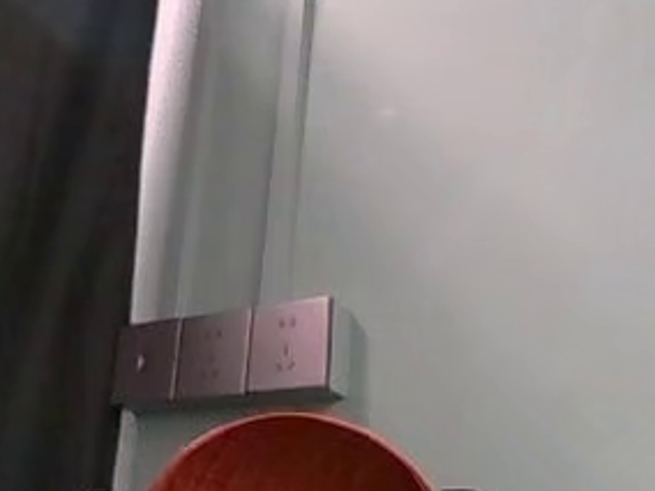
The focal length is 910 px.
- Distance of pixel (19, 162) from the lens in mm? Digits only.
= 935
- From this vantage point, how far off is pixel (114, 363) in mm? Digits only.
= 933
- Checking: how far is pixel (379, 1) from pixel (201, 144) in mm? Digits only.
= 258
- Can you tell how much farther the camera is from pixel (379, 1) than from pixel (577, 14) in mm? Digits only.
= 129
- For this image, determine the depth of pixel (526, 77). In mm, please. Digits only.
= 849
